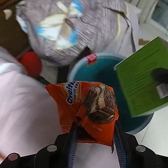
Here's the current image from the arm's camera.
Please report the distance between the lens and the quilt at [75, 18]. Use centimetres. 30.9 centimetres.
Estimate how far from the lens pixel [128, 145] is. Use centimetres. 7.6 centimetres.
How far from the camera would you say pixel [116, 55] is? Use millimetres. 370 millimetres.
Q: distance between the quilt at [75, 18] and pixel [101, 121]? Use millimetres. 290 millimetres.
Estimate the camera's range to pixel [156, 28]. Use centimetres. 134.7 centimetres.
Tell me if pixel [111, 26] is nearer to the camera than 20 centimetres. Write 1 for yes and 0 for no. 0
